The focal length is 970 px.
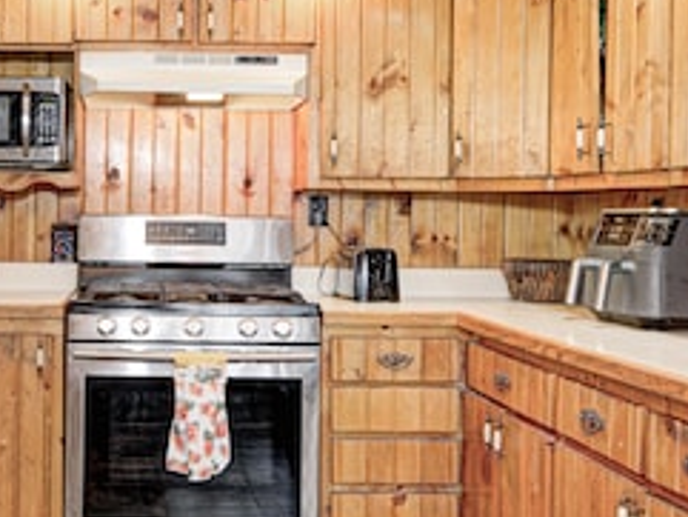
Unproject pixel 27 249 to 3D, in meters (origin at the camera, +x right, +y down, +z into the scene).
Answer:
(-1.21, -0.03, 3.59)

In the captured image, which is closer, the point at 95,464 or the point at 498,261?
the point at 95,464

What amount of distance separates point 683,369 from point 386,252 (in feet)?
5.07

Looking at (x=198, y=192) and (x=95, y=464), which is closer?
(x=95, y=464)

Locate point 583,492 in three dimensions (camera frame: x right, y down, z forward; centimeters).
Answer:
(54, 55, 249)

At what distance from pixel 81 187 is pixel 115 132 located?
0.81 ft

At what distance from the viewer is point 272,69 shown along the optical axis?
3.40m

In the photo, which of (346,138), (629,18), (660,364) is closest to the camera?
(660,364)

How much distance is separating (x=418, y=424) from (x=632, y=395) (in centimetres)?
115

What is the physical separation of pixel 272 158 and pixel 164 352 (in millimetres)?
978

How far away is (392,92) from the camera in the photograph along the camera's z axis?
3.60m

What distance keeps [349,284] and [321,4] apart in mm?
1053

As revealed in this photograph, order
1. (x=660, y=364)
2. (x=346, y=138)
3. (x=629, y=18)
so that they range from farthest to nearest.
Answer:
(x=346, y=138) → (x=629, y=18) → (x=660, y=364)

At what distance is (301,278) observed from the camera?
381cm

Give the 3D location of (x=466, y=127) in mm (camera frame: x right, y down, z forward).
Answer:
(413, -469, 3599)

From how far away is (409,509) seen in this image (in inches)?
131

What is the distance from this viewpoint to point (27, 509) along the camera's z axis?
3085 mm

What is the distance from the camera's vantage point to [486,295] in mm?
3962

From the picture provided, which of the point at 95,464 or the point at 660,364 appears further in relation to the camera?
the point at 95,464

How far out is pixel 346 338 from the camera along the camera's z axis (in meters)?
3.27

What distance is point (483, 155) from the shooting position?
3.60 metres

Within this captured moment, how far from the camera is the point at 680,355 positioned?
2.35 metres

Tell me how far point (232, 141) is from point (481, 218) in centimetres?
102
